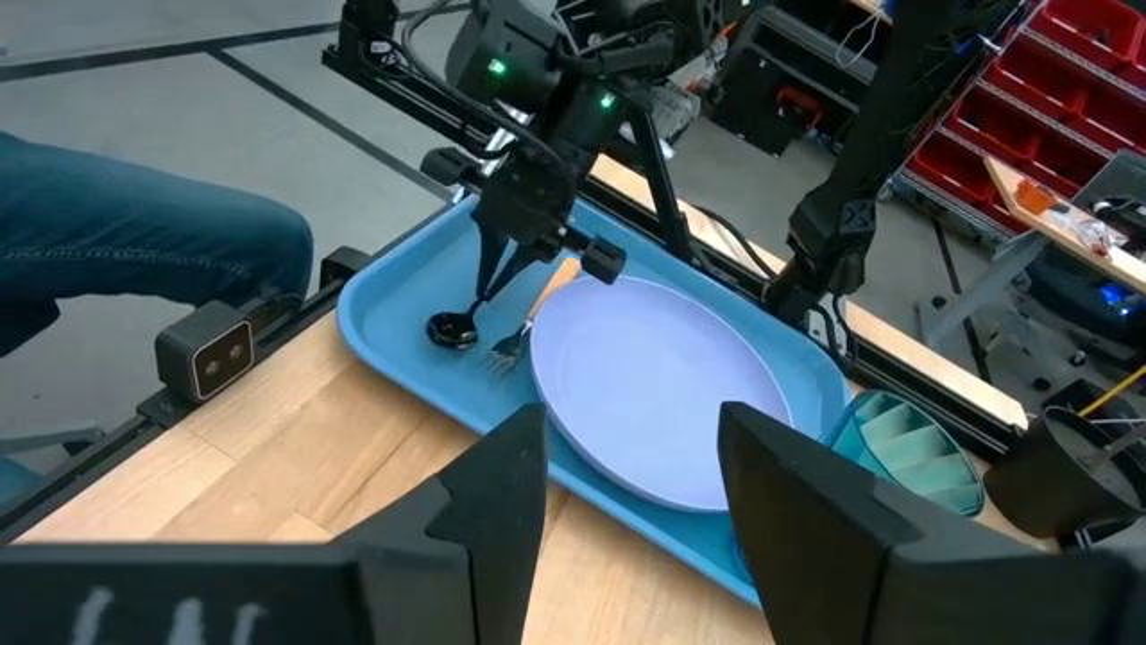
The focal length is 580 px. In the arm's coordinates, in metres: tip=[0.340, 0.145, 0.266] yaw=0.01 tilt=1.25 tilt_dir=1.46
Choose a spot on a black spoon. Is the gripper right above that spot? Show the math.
Black spoon: at (450, 330)
Where the gripper would land: below the picture
Offset right in the picture ≈ -0.031 m
Offset up in the picture ≈ 0.284 m
Picture right, in the arm's axes = (cos(yaw), sin(yaw)) = (cos(0.01), sin(0.01)) = (1.000, 0.010)
Picture up, in the arm's axes = (-sin(yaw), cos(yaw)) = (-0.010, 1.000)
Move = offset right * picture right + offset up * picture up = -0.031 * (1.000, 0.010) + 0.284 * (-0.010, 1.000) = (-0.034, 0.284) m
Target = tip + move = (0.340, 0.145) + (-0.034, 0.284) = (0.306, 0.429) m
Length of the move = sqrt((-0.034)^2 + 0.284^2) = 0.286 m
Lined up (within 0.02 m)? 0.286 >= 0.02, so no
